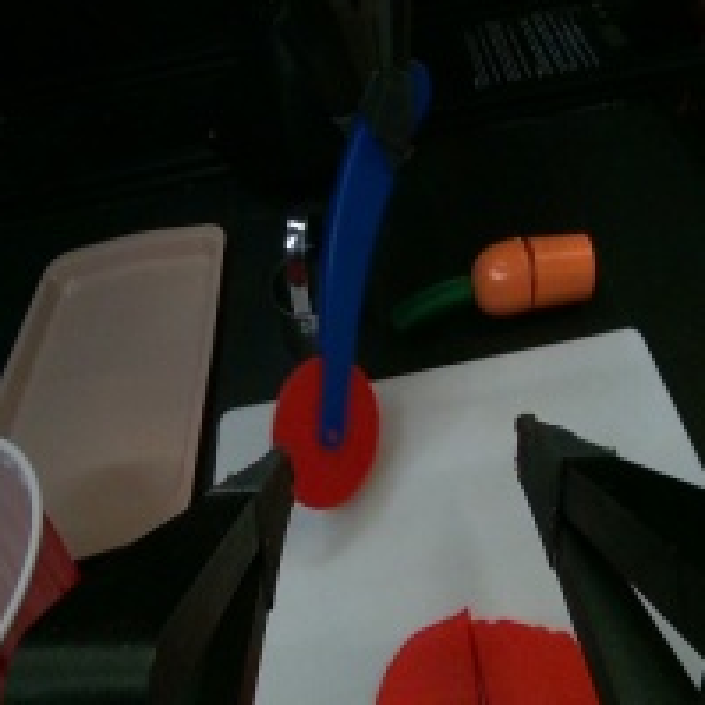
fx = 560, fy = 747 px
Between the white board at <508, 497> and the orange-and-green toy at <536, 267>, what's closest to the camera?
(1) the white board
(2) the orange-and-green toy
1
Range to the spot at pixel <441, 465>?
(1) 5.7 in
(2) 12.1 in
2
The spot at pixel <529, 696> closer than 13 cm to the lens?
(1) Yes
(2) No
2
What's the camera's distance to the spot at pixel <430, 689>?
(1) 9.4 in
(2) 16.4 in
1
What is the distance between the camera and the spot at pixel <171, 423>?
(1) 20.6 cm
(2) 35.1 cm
2
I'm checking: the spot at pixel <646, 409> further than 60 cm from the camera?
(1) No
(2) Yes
1
